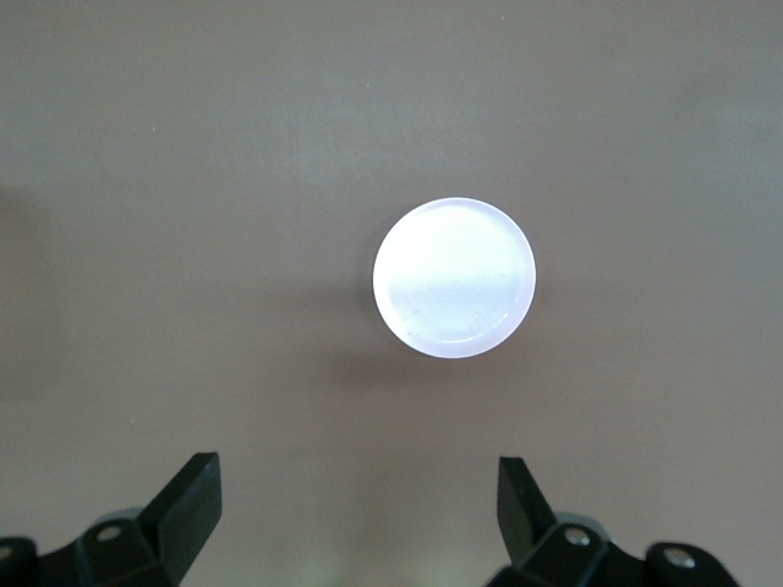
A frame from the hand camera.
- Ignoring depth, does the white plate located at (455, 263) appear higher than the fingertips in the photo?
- Yes
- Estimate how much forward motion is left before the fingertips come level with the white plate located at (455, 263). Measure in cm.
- Approx. 40 cm
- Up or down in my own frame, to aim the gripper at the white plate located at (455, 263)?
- Up
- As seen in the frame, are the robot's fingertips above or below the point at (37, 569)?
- Above
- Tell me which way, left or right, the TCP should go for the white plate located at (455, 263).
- Right
